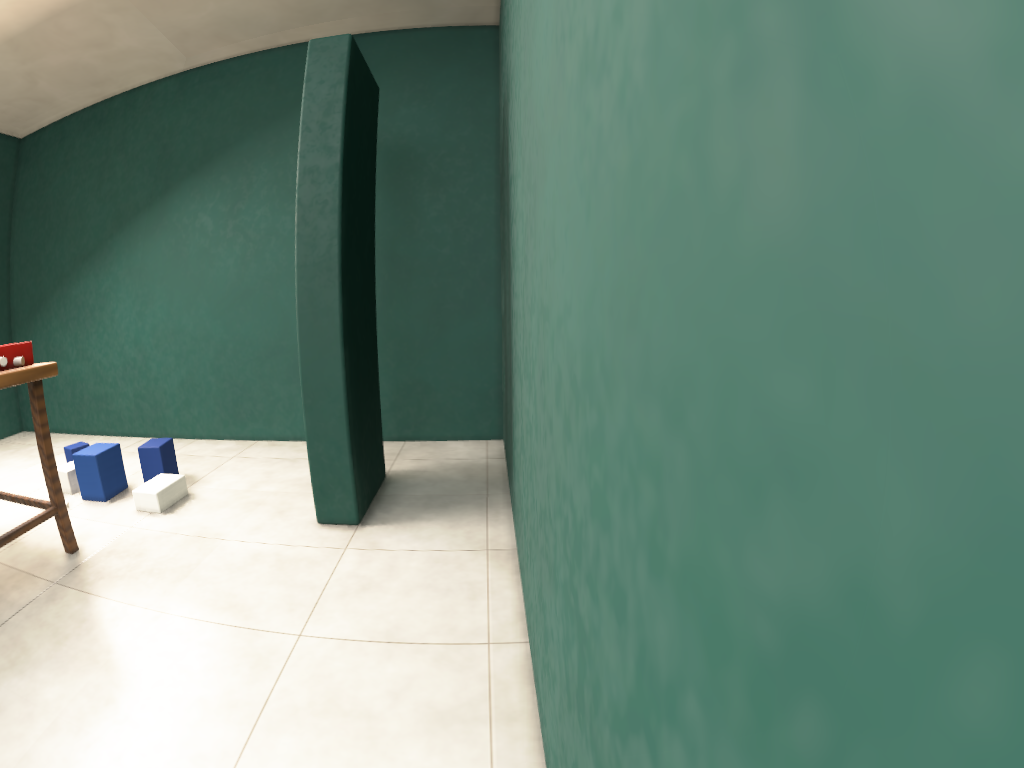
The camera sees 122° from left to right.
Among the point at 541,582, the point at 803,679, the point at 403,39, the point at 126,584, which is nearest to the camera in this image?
the point at 803,679

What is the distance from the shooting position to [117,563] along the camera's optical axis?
122.8 centimetres

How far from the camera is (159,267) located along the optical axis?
259.7cm

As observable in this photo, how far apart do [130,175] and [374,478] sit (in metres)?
2.895

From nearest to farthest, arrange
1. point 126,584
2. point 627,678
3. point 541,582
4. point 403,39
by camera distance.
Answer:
1. point 627,678
2. point 541,582
3. point 126,584
4. point 403,39

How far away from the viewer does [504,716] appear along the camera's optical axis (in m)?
0.837

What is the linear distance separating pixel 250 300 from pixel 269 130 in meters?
1.108

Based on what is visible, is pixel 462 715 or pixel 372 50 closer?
pixel 462 715

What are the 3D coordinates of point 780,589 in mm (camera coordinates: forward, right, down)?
(118, 79, 61)

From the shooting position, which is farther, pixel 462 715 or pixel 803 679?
pixel 462 715

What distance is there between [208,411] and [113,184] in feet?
6.210

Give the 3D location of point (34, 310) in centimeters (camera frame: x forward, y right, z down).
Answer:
(254.7, -394.0, -60.7)

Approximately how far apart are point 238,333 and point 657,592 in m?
3.105

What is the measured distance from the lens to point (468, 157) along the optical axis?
8.589ft

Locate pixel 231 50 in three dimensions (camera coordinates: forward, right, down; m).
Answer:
(2.285, -1.869, -2.222)

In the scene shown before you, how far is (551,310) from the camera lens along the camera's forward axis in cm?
62.2

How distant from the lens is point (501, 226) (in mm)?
2529

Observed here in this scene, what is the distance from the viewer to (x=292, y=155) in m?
2.546

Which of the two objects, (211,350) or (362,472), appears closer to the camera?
(362,472)

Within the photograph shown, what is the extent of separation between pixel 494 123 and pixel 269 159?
1.427 meters

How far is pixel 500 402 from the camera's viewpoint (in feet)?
9.421

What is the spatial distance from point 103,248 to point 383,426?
8.375ft

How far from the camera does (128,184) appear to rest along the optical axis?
2471 millimetres
